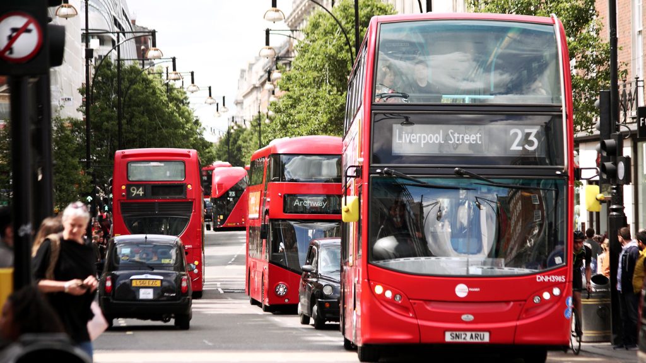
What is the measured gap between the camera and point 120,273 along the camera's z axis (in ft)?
68.9

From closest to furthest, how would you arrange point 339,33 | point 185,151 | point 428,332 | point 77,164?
point 428,332
point 185,151
point 77,164
point 339,33

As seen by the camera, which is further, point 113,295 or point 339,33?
point 339,33

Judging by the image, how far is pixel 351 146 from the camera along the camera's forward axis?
54.3 feet

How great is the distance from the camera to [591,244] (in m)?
24.3

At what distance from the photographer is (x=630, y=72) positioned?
33594 millimetres

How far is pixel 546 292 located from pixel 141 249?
9.99m

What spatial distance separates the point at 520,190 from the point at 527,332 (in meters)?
1.62

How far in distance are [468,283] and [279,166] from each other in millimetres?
14433

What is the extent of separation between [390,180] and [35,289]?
324 inches

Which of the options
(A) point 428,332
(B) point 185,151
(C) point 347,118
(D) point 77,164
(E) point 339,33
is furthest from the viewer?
(E) point 339,33

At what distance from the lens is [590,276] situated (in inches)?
758

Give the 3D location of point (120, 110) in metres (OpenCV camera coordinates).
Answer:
(-10.63, -3.72, 63.31)

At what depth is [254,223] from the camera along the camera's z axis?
103ft

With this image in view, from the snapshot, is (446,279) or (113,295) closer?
(446,279)

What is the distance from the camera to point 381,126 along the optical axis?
1395 cm

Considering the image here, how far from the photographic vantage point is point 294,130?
5872cm

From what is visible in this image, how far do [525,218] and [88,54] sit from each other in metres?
39.1

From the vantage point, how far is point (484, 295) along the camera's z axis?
13625mm

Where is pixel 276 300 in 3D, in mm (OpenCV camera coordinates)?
(-1083, 2755, 27844)

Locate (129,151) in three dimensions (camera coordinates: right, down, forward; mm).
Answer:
(-5485, -847, 34156)

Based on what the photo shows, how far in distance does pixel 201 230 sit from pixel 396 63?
70.1ft

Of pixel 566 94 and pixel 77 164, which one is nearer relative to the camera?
pixel 566 94
